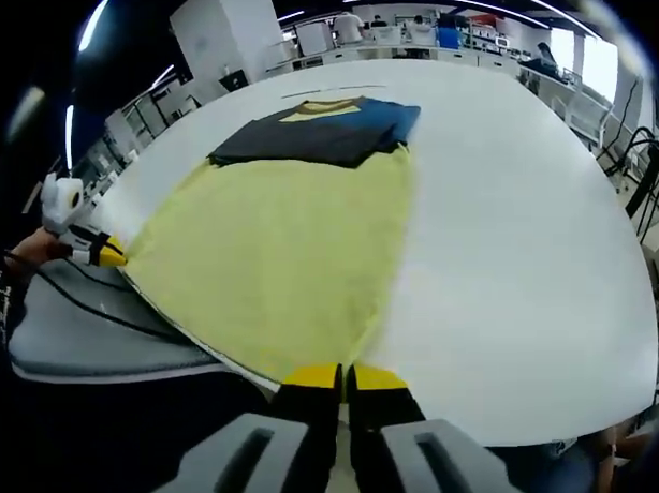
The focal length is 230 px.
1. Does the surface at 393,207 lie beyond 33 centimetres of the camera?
No
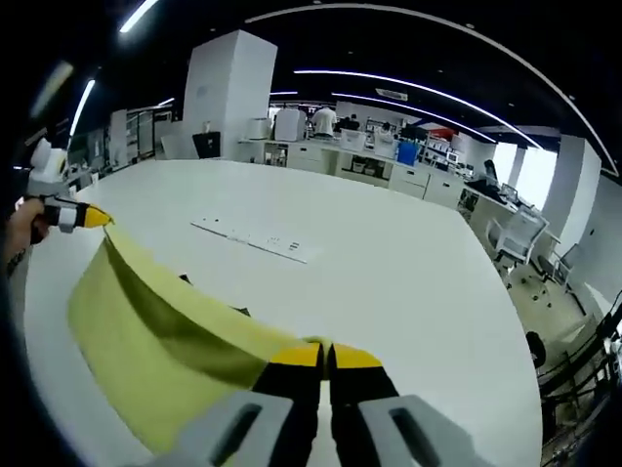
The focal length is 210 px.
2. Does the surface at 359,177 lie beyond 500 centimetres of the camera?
No
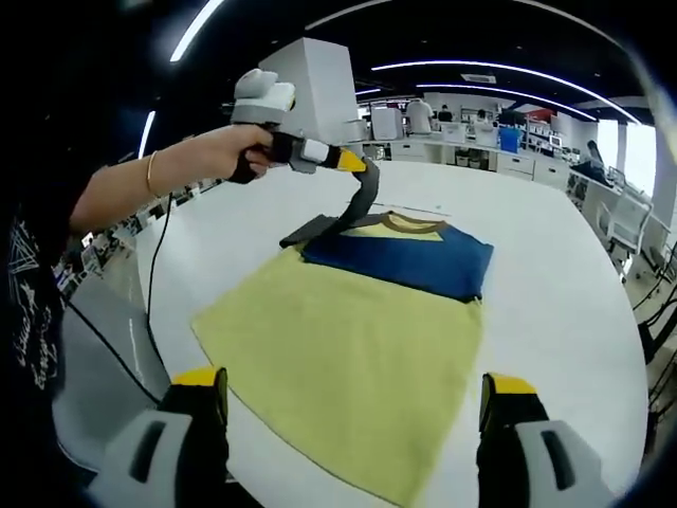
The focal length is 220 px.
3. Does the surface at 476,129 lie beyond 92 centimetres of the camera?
Yes
